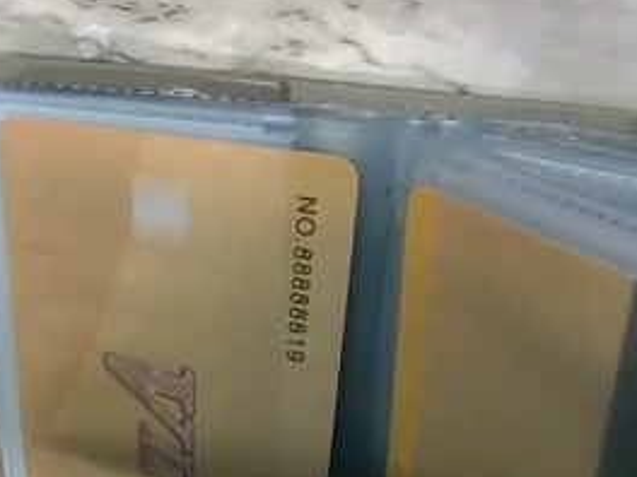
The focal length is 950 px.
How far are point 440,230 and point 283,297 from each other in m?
0.026

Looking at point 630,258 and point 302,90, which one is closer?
point 630,258

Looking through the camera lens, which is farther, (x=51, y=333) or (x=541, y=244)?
(x=51, y=333)

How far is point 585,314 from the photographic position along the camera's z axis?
4.40 inches

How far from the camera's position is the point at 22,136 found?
13.7cm

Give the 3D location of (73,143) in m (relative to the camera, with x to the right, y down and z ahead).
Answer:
(-0.035, -0.014, 0.134)

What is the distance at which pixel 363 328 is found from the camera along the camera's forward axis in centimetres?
13.2

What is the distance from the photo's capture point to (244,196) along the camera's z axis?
12.9cm

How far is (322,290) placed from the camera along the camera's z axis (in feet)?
0.425

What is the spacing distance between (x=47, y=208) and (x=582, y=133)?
7.4cm

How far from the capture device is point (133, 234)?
136mm

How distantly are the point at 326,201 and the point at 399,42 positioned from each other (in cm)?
2.2

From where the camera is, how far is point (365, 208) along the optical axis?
12.6cm

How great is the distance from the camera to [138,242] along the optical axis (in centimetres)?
13.6

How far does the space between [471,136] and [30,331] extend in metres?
0.076

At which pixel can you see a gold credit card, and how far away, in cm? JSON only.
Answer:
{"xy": [155, 384], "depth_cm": 14.4}

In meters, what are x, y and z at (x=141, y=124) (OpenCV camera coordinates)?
(-0.024, -0.016, 0.130)

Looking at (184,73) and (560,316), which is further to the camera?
(184,73)
